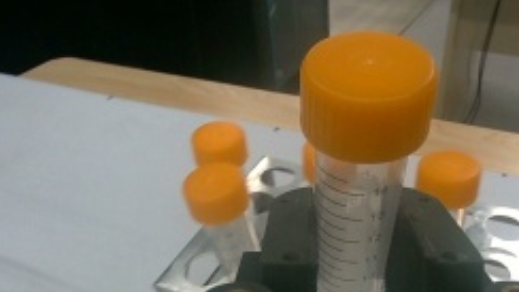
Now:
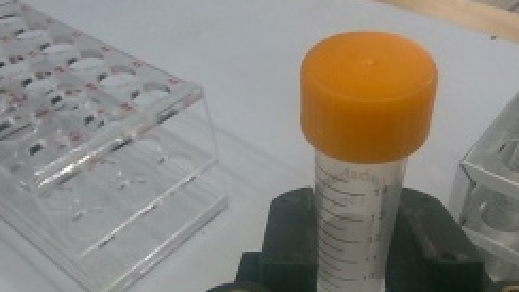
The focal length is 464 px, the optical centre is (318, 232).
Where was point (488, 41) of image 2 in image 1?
[271, 132]
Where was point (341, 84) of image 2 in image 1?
moved
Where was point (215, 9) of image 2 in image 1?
[24, 141]
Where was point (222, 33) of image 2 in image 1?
[28, 164]
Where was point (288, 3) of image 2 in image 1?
[96, 124]
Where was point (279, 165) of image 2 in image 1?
[69, 289]
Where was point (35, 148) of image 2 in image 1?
out of view
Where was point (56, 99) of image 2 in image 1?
out of view
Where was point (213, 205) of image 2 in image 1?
out of view
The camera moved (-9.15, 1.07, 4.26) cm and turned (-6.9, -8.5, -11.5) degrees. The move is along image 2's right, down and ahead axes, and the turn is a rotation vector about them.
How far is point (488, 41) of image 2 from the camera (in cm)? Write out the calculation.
Match in image 1: (271, 132)
Lens distortion: small
With the camera's turn undone = (271, 132) rotated by (6.9, 8.5, 11.5) degrees = (367, 71)
Parallax in x = 367 - 488 = -121 px
Pixels from centre = 367 - 318 = 49 px
Depth = (focal length × move right - pixels from centre × move ahead) / parallax = (464 × (-9.15) - 49 × 4.26) / (-121) = (-4245.6 - 208.74) / (-121) = -4454.34 / (-121) = 36.8 cm
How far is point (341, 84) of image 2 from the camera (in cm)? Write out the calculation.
Match in image 1: it moved, so can't triangulate
Depth by eye ≈ 6.3 cm
